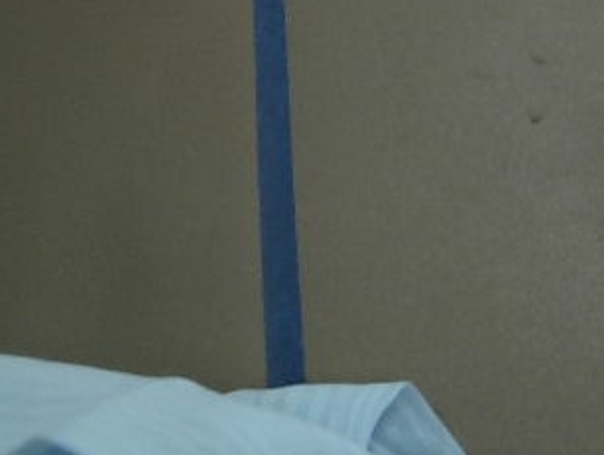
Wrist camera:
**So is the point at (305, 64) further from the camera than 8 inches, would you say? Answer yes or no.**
Yes.

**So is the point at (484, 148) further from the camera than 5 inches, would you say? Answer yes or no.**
Yes.

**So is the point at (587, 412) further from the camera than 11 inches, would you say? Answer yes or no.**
No.

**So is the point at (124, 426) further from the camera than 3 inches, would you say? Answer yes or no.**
Yes.

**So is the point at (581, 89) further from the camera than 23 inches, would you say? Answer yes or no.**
No.

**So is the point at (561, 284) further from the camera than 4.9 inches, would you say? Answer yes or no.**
Yes.

